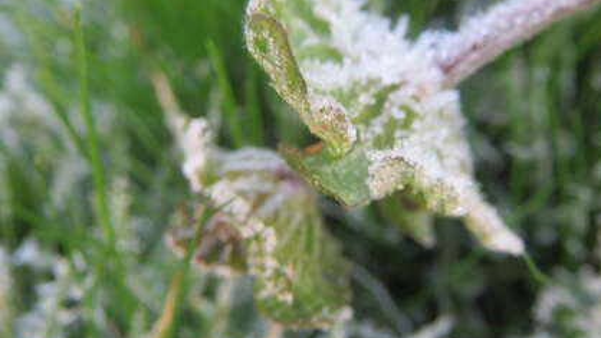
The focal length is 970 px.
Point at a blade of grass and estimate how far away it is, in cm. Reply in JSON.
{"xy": [226, 95], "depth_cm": 12.7}
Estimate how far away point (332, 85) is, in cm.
10.5
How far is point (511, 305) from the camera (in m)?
0.151
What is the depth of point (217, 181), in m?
0.111
